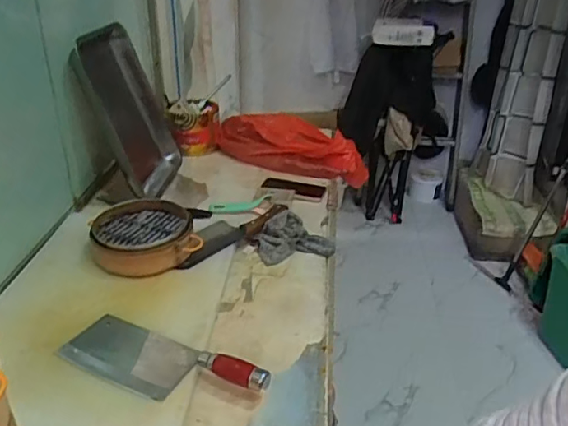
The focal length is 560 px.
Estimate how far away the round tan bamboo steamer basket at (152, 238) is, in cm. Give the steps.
Edges: (89, 240), (203, 240)
Actual size: about 19.9 cm
Size in pixels = 203 - 89 = 114 px
Distance = focal length * actual size / size in pixels = 560 * 19.9 / 114 = 97.8 cm
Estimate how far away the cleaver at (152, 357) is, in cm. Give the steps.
Edges: (84, 329), (263, 390)
Actual size: about 25.2 cm
Size in pixels = sqrt((263 - 84)^2 + (390 - 329)^2) = 189 px
Distance = focal length * actual size / size in pixels = 560 * 25.2 / 189 = 74.7 cm
